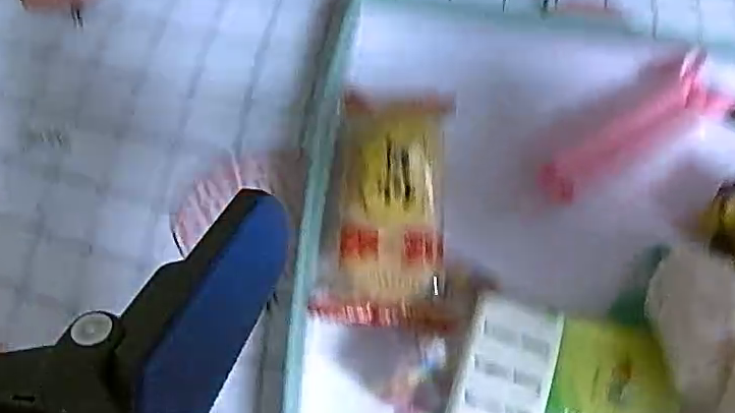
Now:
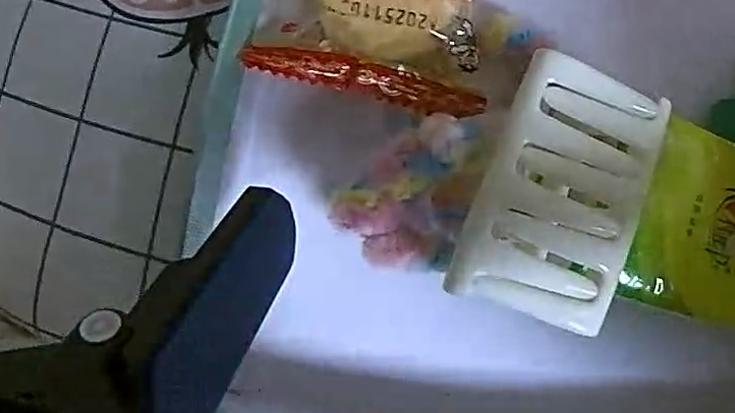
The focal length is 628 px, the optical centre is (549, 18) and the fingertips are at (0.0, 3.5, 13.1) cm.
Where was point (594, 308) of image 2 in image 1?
out of view
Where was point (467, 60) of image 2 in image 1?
[442, 300]
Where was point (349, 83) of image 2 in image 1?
[374, 321]
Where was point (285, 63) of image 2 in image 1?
[333, 313]
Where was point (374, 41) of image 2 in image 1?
[385, 295]
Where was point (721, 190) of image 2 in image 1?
[614, 361]
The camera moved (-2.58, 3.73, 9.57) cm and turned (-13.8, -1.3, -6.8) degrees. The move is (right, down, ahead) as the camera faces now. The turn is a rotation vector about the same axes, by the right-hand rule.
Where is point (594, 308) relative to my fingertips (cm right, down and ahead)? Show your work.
Same point in image 1: out of view, so can't triangulate
Depth ≈ 11.2 cm
Right of the camera ≈ 0.9 cm
Down from the camera ≈ 5.6 cm
Offset = (right, down, depth) - fingertips = (0.9, 5.6, 11.2) - (0.0, 3.5, 13.1) = (0.9, 2.1, -1.9) cm
Would the fingertips close on that exact spot? maybe
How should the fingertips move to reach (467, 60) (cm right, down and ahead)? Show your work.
Same point in image 1: (442, 300)
Lens distortion: too large to triangulate
Depth ≈ 14.9 cm
Right of the camera = (x - centre x) * depth / focal length = (467 - 549) * 14.9 / 628 = -1.9 cm
Down from the camera = (y - centre y) * depth / focal length = (60 - 18) * 14.9 / 628 = 1.0 cm
Offset = (right, down, depth) - fingertips = (-1.9, 1.0, 14.9) - (0.0, 3.5, 13.1) = (-1.9, -2.5, 1.8) cm
Would the fingertips close on that exact spot? no
